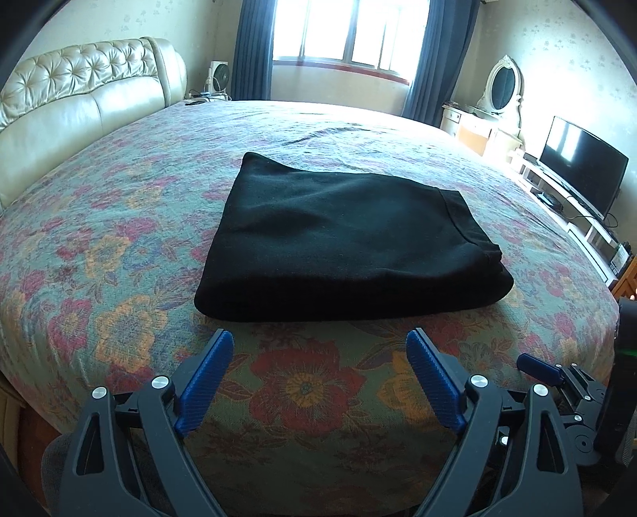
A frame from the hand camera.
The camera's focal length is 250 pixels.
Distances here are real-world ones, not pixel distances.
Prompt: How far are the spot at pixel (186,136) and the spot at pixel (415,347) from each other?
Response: 30.7in

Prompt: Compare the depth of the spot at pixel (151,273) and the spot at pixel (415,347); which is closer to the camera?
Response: the spot at pixel (415,347)

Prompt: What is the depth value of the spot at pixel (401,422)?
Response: 5.4in

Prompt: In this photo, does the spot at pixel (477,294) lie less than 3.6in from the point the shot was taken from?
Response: nope

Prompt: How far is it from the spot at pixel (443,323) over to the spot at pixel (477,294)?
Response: 2.0in

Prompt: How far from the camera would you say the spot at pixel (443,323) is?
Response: 8.1in

